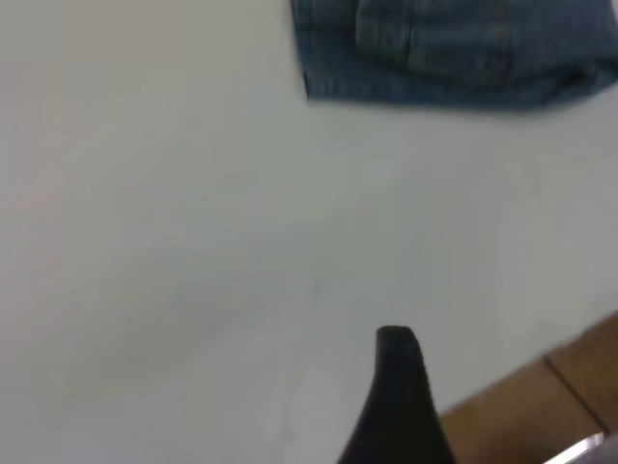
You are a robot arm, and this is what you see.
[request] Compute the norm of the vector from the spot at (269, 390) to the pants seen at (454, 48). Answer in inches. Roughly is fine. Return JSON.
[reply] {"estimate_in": 12}
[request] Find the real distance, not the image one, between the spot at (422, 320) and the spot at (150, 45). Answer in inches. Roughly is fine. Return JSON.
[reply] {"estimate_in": 13}
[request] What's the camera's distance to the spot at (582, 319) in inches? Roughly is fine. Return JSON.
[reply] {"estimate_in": 17}
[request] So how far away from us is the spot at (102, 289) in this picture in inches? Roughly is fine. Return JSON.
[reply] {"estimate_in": 17}
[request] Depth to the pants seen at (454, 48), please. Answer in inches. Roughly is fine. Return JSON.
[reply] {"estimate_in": 19}
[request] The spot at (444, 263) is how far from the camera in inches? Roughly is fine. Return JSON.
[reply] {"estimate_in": 17}
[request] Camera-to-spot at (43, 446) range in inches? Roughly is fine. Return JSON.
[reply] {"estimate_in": 15}
